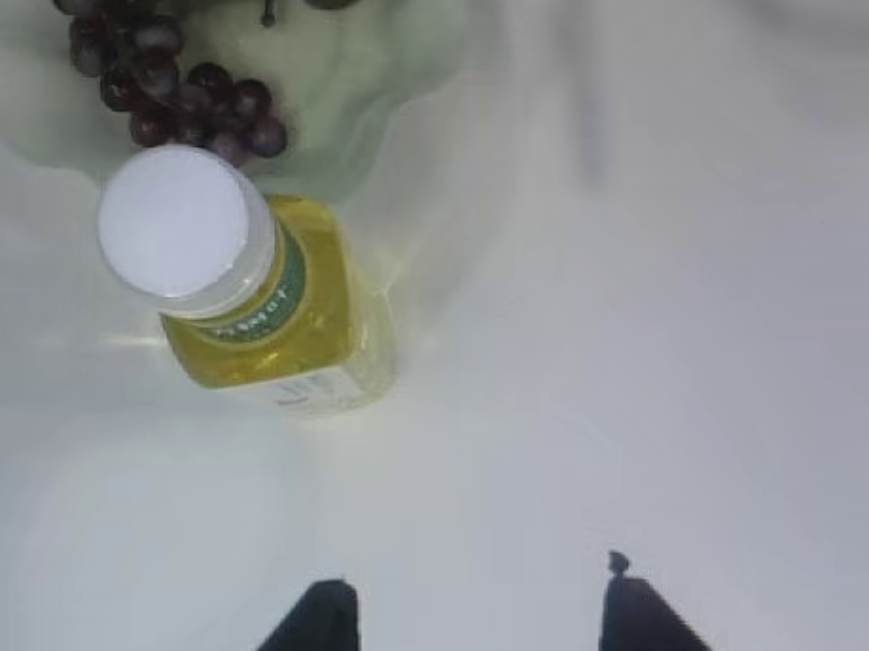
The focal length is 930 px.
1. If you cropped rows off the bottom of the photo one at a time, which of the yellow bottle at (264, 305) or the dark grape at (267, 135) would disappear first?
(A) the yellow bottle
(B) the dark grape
A
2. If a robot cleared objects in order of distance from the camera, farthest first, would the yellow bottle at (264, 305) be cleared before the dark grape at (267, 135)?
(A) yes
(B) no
B
